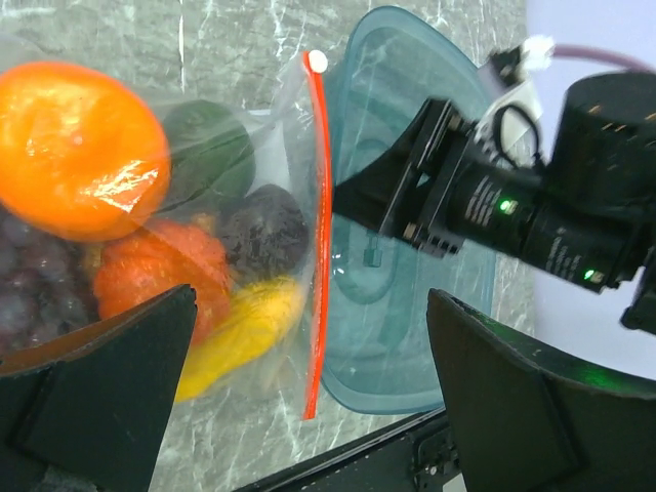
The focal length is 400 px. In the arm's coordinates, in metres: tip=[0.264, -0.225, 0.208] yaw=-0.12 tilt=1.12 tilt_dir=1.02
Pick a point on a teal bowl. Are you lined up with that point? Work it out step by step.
Teal bowl: pixel (390, 328)
Where the gripper would land if lowered vertically: (148, 285)
Gap right in the image ~ 0.266 m
Gap up in the image ~ -0.050 m
Image right, in the arm's axes = (cos(yaw), sin(yaw)) = (cos(-0.12), sin(-0.12)) = (0.993, -0.120)
Image up, in the arm's axes = (-sin(yaw), cos(yaw)) = (0.120, 0.993)
Move = gap right * image right + gap up * image up = 0.266 * (0.993, -0.120) + (-0.050) * (0.120, 0.993) = (0.258, -0.082) m
Target = tip + move = (0.264, -0.225) + (0.258, -0.082) = (0.522, -0.307) m
Distance to move = sqrt(0.258**2 + (-0.082)**2) = 0.271 m
Lined up (within 0.02 m)? 0.271 >= 0.02, so no
